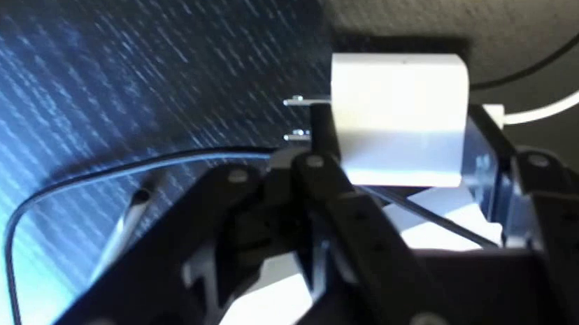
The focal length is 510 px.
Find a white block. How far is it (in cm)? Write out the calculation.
Pixel: (401, 87)
Edges: (332, 118), (465, 121)
Apparent size = sqrt((465 - 332)^2 + (121 - 118)^2) = 133 px
Actual size: about 4.1 cm
Distance from the camera = focal length * actual size / apparent size = 510 * 4.1 / 133 = 15.7 cm
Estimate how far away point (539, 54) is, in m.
0.19
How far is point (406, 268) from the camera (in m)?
0.08
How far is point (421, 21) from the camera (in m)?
0.18
